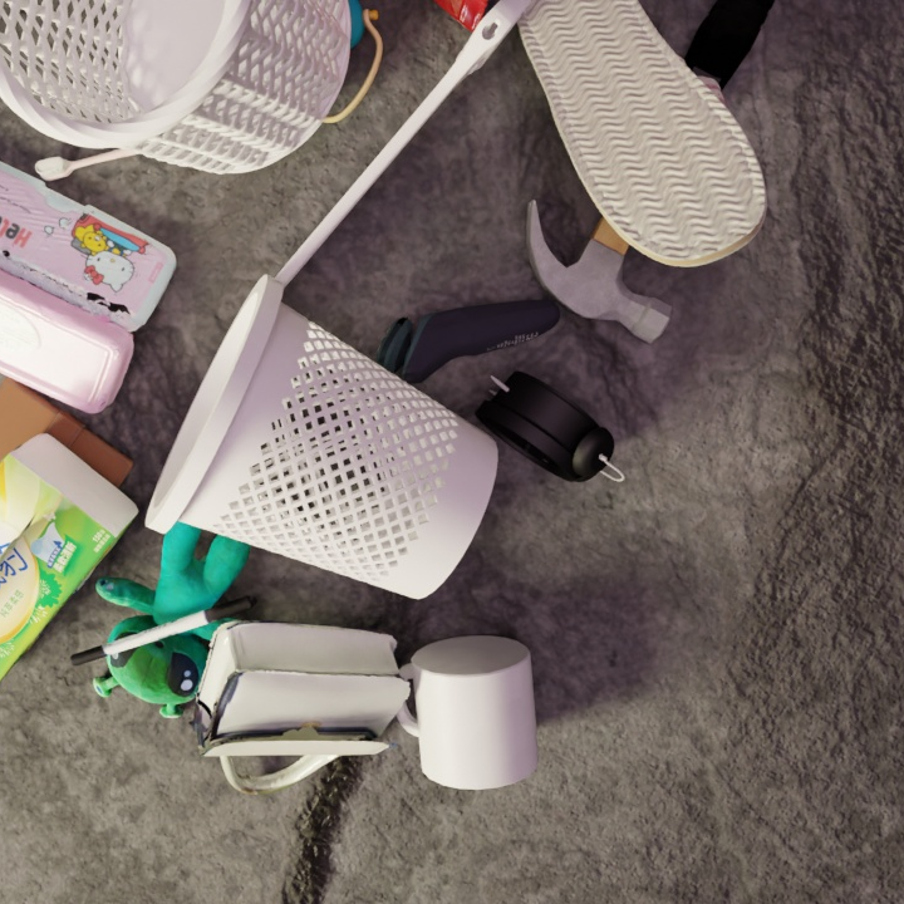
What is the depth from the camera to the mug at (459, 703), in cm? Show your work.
Edges: (466, 636), (466, 790)
Actual span across the view: about 12.1 cm
Span in the image = 790 - 636 = 154 px
Focal length: about 1150 px
Depth = focal length * actual span / span in the image = 1150 * 12.1 / 154 = 90.4 cm
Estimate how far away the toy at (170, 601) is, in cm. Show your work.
Edges: (189, 525), (126, 691)
Actual span across the view: about 14.1 cm
Span in the image = sqrt((189 - 126)^2 + (691 - 525)^2) = 178 px
Depth = focal length * actual span / span in the image = 1150 * 14.1 / 178 = 91.1 cm
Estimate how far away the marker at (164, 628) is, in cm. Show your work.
Edges: (71, 661), (255, 601)
Actual span across the view: about 14.7 cm
Span in the image = sqrt((255 - 71)^2 + (661 - 601)^2) = 194 px
Depth = focal length * actual span / span in the image = 1150 * 14.7 / 194 = 87.1 cm
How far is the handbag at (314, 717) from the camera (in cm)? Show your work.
Edges: (194, 700), (407, 700)
Actual span across the view: about 16.5 cm
Span in the image = 407 - 194 = 213 px
Depth = focal length * actual span / span in the image = 1150 * 16.5 / 213 = 89.1 cm
